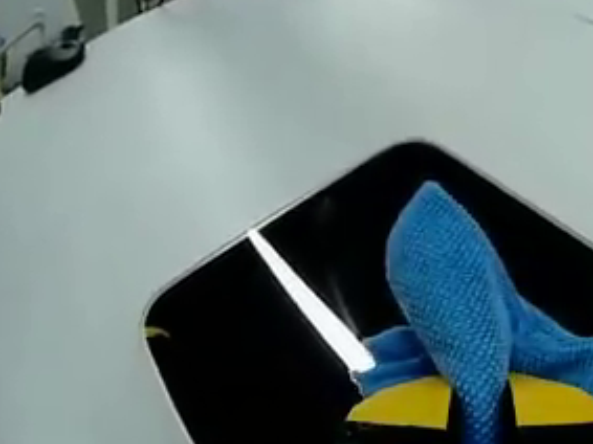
Tell me the distance between the camera and the point at column 361, row 147. Report lengths in cm. Digits only. -> 22.4
Tell me which of the point at column 149, row 116 and the cloth at column 464, row 304 sits nearer to the lens. -> cloth at column 464, row 304
How far is the point at column 340, row 47 located from the point at column 122, row 317, in cm? Digits only. -> 24.0
Work out how far the point at column 195, row 80 is from the camera's viewpoint. Report lengths in cm. Digits only. -> 33.4
